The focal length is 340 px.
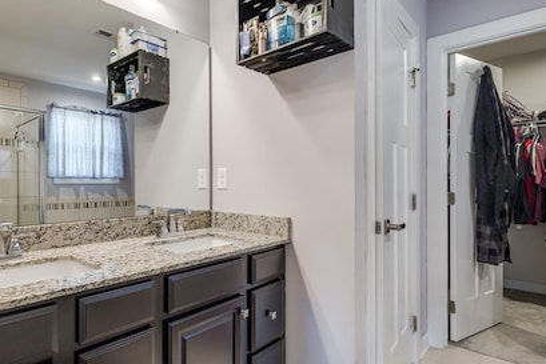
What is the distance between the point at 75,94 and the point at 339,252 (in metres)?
1.41

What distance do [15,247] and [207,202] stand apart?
1077 mm

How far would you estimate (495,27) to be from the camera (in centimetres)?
242

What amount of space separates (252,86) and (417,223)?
4.57ft

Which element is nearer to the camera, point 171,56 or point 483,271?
point 171,56

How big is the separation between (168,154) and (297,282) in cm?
100

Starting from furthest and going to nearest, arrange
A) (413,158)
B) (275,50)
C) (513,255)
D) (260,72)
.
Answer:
(513,255) → (413,158) → (260,72) → (275,50)

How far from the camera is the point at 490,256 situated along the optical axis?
8.98 ft

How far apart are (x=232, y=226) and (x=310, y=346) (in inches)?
28.7

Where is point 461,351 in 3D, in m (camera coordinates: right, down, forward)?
(1.23, 1.15, 2.55)

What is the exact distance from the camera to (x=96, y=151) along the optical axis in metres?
1.55

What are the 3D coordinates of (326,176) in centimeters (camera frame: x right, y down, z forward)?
(22, -2, 163)

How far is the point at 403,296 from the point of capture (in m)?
2.13

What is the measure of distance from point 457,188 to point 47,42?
2654 mm

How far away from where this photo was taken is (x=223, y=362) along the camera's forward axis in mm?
1381

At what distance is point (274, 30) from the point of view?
4.92 feet

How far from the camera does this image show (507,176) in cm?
274

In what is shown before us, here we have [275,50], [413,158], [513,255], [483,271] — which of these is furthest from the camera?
[513,255]

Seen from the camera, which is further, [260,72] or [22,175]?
[260,72]

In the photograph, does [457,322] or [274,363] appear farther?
[457,322]

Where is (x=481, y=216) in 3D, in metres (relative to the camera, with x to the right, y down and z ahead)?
(1.45, 0.26, 2.76)

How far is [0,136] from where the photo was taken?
1191mm

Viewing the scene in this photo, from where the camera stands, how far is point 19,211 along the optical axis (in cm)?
123
